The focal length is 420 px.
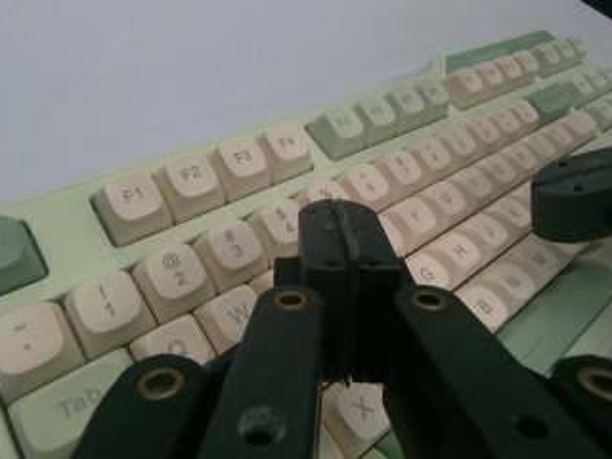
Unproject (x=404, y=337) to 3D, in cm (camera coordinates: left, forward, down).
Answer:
(-1.6, 6.7, 1.7)

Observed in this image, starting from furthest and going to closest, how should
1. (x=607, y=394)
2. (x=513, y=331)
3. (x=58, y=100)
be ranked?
(x=58, y=100) > (x=513, y=331) > (x=607, y=394)

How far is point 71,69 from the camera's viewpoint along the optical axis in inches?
7.84

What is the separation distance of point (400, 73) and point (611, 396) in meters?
0.251

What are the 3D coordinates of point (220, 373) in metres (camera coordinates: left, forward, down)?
(0.014, 0.066, 0.023)

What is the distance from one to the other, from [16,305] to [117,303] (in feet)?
0.086

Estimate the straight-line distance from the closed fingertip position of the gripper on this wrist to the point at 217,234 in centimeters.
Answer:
3.3

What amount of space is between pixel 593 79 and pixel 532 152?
9.7cm

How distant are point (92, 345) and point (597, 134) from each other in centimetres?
26.4

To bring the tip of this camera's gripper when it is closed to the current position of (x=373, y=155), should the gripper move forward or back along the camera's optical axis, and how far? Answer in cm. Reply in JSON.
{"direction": "forward", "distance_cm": 5.8}

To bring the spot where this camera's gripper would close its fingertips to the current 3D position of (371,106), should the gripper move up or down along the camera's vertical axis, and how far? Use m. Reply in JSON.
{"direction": "up", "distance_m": 0.053}

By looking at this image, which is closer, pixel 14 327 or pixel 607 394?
pixel 607 394

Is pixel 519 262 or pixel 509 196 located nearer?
pixel 519 262

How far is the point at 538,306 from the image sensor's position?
0.486 feet

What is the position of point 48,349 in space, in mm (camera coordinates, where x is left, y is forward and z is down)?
(59, 93, 28)

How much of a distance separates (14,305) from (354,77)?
0.217m

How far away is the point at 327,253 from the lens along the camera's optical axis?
0.079 meters

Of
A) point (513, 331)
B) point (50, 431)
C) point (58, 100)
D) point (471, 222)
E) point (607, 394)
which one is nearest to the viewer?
point (607, 394)

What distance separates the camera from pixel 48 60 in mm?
199

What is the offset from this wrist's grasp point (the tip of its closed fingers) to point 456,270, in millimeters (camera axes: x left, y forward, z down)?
(-46, 32, 12)

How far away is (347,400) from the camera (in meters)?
0.109

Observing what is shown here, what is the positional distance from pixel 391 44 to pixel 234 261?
9.25 inches

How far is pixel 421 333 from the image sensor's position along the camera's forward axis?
0.063 metres

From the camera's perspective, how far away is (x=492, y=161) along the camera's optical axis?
18.4cm

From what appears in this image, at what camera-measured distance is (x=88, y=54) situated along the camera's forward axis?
20.9 centimetres

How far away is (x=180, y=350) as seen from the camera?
0.103m

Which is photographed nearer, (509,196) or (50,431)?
(50,431)
